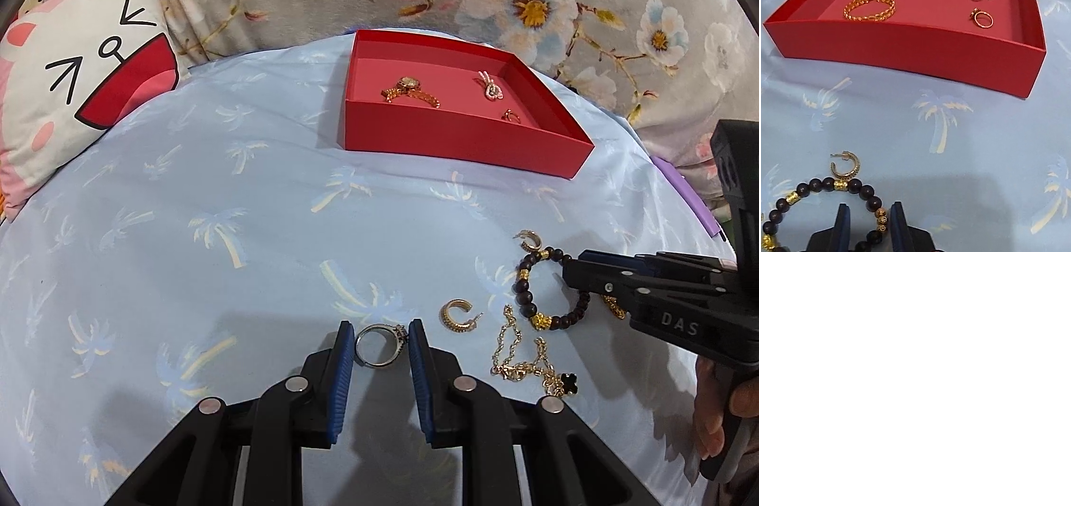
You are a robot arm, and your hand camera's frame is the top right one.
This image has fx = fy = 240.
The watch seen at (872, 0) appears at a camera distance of 273 millimeters.
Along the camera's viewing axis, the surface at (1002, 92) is 185 millimeters out.
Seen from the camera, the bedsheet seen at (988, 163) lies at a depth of 147 millimeters.
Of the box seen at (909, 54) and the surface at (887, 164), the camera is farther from the box seen at (909, 54).
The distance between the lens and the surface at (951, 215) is 125 millimeters.
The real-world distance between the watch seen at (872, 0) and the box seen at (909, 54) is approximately 144 millimeters.
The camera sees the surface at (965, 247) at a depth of 114 millimeters.
